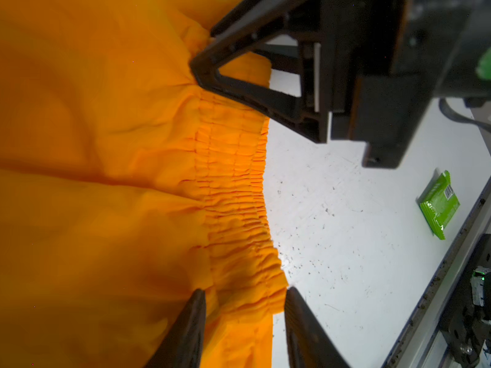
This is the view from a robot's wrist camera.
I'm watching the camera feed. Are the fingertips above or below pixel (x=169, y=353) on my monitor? above
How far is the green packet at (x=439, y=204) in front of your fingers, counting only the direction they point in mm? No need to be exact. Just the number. 174
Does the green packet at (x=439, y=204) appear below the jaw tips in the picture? no
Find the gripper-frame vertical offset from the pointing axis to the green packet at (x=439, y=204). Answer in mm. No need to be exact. down: 69
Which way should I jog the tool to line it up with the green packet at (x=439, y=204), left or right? right
